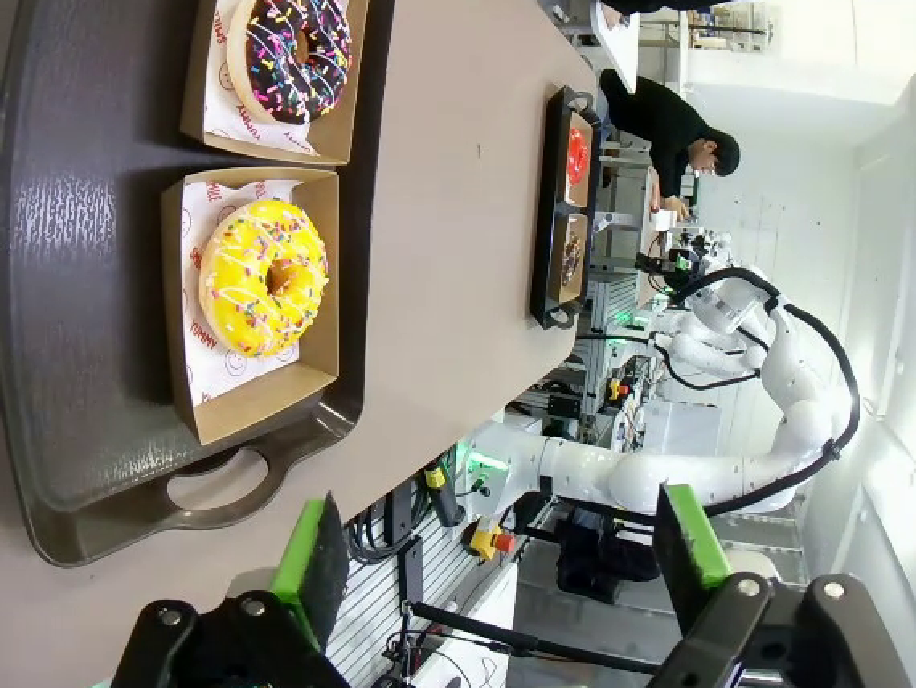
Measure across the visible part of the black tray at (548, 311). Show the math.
True size: about 41.5 cm
Edges: (557, 325), (577, 92)
Size in pixels = sqrt((577 - 557)^2 + (325 - 92)^2) = 234 px
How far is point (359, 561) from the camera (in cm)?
77.7
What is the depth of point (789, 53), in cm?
398.0
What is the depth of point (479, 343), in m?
0.73
